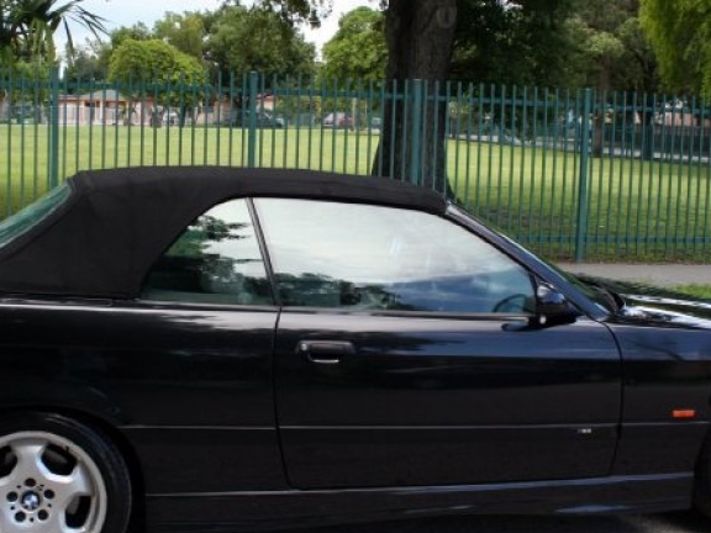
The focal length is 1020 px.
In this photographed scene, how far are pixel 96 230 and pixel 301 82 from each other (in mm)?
7838

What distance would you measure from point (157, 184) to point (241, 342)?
748 millimetres

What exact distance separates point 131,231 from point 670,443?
233 centimetres

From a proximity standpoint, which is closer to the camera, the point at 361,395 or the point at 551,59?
the point at 361,395

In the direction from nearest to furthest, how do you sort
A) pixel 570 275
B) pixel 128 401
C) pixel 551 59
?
pixel 128 401 → pixel 570 275 → pixel 551 59

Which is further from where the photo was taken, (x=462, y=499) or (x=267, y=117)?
(x=267, y=117)

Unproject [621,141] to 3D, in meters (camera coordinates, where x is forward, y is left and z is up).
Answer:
(13.13, -3.40, 1.61)

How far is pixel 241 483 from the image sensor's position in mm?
3817

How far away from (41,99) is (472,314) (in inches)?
327

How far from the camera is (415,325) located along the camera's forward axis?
13.0 ft

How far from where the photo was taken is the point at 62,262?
3798mm

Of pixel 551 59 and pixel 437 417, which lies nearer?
pixel 437 417

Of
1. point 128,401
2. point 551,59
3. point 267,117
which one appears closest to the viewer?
point 128,401

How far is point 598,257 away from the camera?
12765 millimetres

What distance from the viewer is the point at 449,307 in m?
4.05

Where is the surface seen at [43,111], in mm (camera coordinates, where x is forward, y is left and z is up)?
(11254, 3512, 1742)

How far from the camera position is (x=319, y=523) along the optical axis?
393cm

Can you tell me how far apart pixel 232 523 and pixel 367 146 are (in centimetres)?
869

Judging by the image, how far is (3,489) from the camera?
11.9 ft

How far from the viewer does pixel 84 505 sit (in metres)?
3.73

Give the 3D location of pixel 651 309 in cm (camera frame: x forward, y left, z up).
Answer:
(454, -129, -18)

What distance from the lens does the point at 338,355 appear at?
3822 mm

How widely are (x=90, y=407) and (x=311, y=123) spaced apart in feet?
28.3
